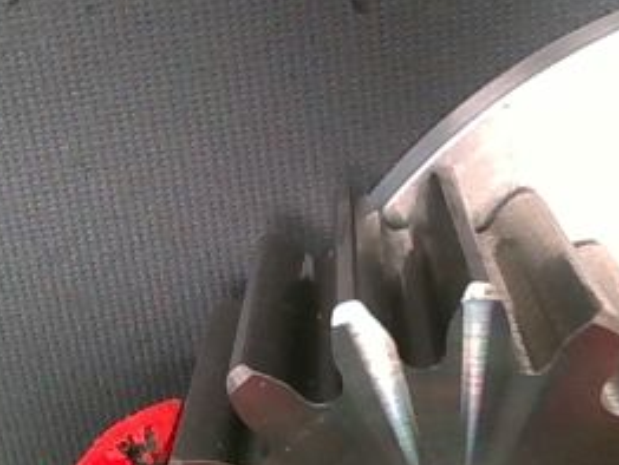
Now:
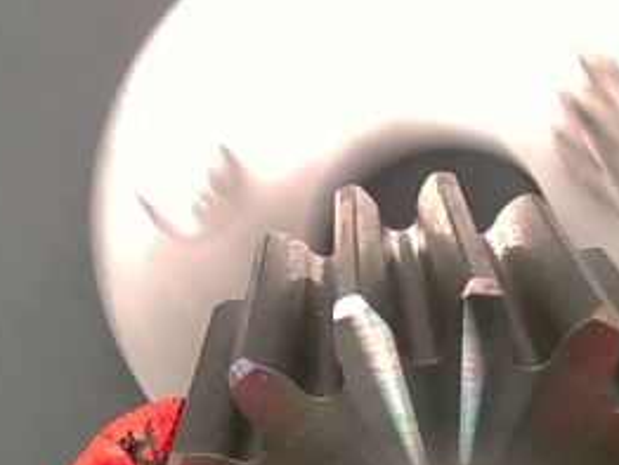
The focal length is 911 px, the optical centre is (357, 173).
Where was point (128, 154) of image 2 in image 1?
hidden
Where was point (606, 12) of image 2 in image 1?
out of view
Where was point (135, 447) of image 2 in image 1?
on the gripper
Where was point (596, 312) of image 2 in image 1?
on the gripper
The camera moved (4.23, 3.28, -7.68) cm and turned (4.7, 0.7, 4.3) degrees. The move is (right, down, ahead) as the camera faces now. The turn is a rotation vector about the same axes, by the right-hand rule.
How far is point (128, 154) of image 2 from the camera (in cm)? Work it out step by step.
Same point in image 1: hidden, so can't triangulate
Depth ≈ 17.8 cm
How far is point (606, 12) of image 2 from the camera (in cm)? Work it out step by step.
Same point in image 1: out of view, so can't triangulate
Depth ≈ 17.8 cm
